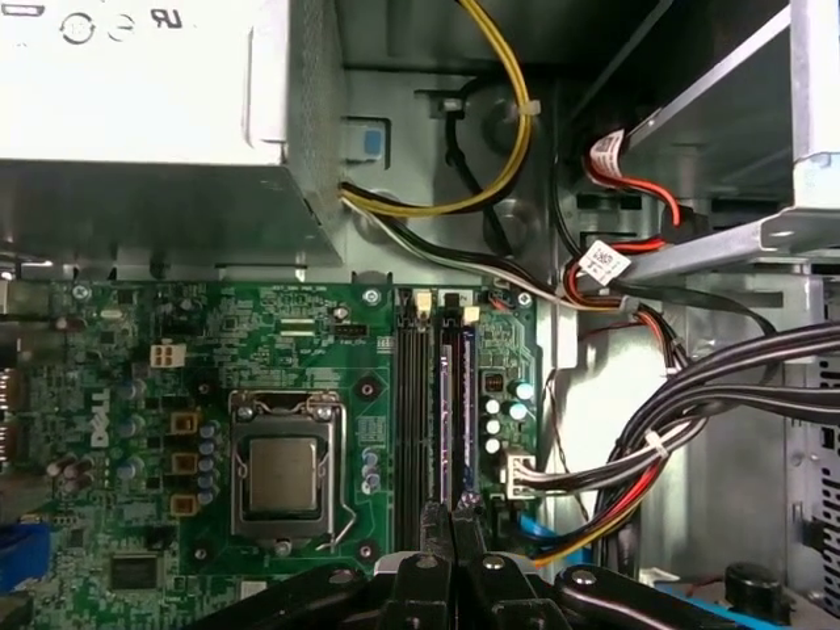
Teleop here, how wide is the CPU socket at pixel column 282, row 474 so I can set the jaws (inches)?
~1.8 inches

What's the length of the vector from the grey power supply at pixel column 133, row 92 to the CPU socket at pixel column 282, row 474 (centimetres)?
~17.5 centimetres

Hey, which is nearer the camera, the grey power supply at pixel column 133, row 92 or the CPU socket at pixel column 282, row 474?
the grey power supply

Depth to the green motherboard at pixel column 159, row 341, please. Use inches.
~9.4 inches

